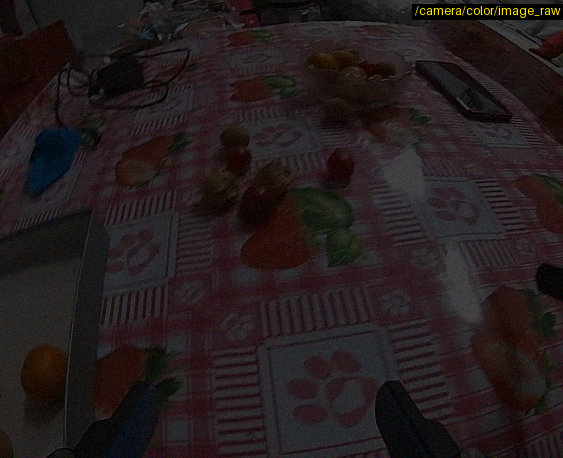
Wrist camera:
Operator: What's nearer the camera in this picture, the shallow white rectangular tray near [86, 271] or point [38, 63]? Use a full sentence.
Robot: Comparing how far the shallow white rectangular tray near [86, 271] and point [38, 63] are from the camera, the nearer is the shallow white rectangular tray near [86, 271].
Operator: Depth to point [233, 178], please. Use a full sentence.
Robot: Point [233, 178] appears at a camera distance of 26.4 centimetres.
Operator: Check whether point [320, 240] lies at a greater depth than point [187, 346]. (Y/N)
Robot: Y
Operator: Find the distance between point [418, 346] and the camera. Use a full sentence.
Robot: The estimated depth of point [418, 346] from the camera is 18.2 centimetres.
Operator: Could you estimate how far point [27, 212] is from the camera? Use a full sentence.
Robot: Point [27, 212] lies at roughly 30.8 centimetres from the camera.
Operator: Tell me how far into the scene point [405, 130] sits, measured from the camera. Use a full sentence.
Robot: Measured from the camera, point [405, 130] is 33.4 centimetres away.
